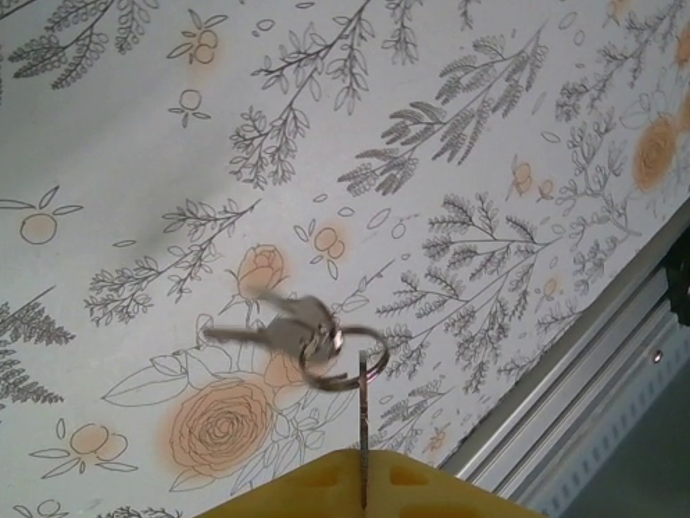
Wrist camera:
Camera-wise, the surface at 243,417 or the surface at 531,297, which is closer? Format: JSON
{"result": "surface at 243,417"}
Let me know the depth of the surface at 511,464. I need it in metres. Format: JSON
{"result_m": 0.29}
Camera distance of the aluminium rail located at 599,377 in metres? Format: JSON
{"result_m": 0.33}
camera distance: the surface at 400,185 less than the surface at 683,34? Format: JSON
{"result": true}
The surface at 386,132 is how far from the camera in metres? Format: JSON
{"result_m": 0.19}
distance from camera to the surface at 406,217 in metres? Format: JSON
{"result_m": 0.21}
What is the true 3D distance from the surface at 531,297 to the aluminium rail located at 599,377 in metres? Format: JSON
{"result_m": 0.11}
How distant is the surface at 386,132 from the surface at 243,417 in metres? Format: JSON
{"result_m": 0.11}
